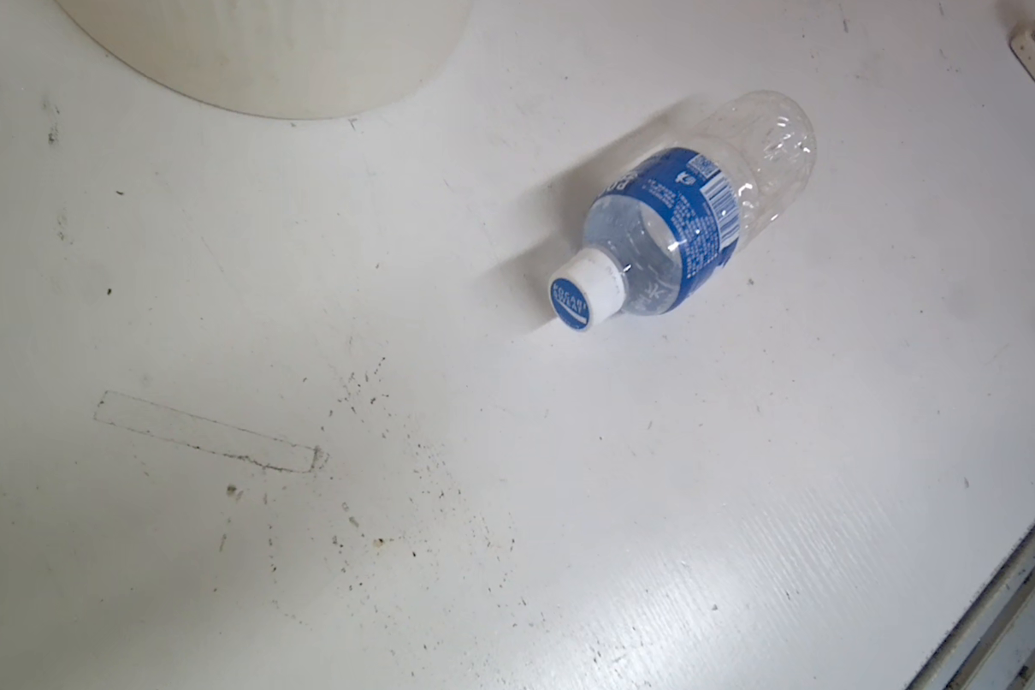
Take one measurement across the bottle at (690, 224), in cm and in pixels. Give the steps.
Real size ≈ 5.9 cm
Edge pixels: (638, 165), (725, 263)
Size in the image = √((725 - 638)² + (263 - 165)²) = 131 px
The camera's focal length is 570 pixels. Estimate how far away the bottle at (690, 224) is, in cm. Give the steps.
Depth = focal length · real size / size in the image = 570 · 5.9 / 131 = 25.7 cm
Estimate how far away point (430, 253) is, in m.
0.283
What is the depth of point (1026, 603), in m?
0.352
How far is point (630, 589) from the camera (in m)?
0.278
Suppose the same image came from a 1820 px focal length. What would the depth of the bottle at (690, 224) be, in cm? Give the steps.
Depth = focal length · real size / size in the image = 1820 · 5.9 / 131 = 82.0 cm
